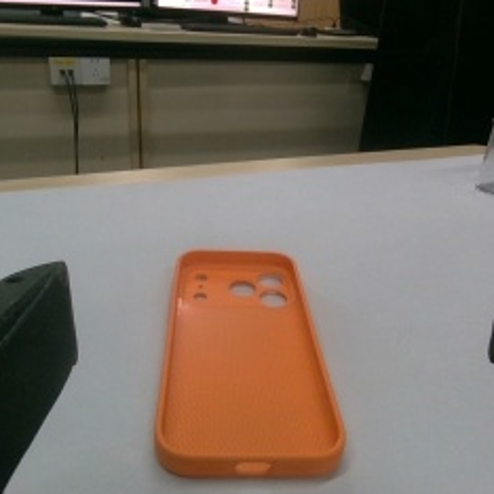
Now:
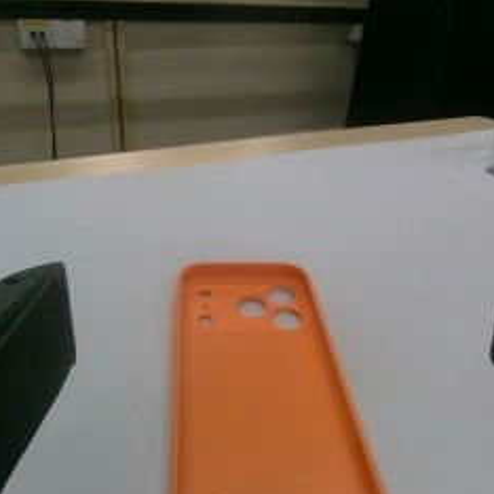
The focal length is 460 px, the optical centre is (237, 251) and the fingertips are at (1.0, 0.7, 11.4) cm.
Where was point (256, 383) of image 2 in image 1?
[240, 347]
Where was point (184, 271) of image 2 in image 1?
[183, 256]
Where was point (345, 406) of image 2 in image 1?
[318, 367]
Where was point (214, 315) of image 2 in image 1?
[207, 294]
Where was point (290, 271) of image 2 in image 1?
[279, 260]
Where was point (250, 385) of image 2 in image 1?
[234, 348]
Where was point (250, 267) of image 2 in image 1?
[242, 254]
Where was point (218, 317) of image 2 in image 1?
[211, 295]
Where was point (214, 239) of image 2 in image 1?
[213, 236]
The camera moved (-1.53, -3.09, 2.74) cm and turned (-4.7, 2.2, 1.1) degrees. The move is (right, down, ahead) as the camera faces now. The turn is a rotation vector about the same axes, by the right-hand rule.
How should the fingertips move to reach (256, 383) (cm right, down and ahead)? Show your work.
Same point in image 1: (240, 347)
Lens distortion: small
Without the rotation = (240, 347) rotated by (4.7, -2.2, -1.1) degrees = (224, 308)
Shift in y = 308 - 383 = -75 px
Pixels from centre = 308 - 251 = 57 px
Depth = (focal length × move down - pixels from centre × move ahead) / shift = (460 × (-3.09) - 57 × 2.74) / (-75) = (-1421.4 - 156.18) / (-75) = -1577.58 / (-75) = 21.0 cm
Right of the camera = (x - centre x) × depth / focal length = (256 - 237) × 21.0 / 460 = 0.9 cm
Down from the camera = (y - centre y) × depth / focal length = (383 - 251) × 21.0 / 460 = 6.0 cm
Offset = (right, down, depth) - fingertips = (0.9, 6.0, 21.0) - (1.0, 0.7, 11.4) = (-0.1, 5.3, 9.6) cm
Between the fingers? no
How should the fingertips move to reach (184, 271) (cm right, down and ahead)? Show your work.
Same point in image 1: (183, 256)
Lens distortion: small
Without the rotation = (183, 256) rotated by (4.7, -2.2, -1.1) degrees = (165, 219)
Shift in y = 219 - 271 = -52 px
Pixels from centre = 219 - 251 = -32 px
Depth = (focal length × move down - pixels from centre × move ahead) / shift = (460 × (-3.09) - (-32) × 2.74) / (-52) = (-1421.4 - (-87.68)) / (-52) = -1333.72 / (-52) = 25.6 cm
Right of the camera = (x - centre x) × depth / focal length = (184 - 237) × 25.6 / 460 = -2.9 cm
Down from the camera = (y - centre y) × depth / focal length = (271 - 251) × 25.6 / 460 = 1.1 cm
Offset = (right, down, depth) - fingertips = (-2.9, 1.1, 25.6) - (1.0, 0.7, 11.4) = (-3.9, 0.4, 14.2) cm
Between the fingers? no
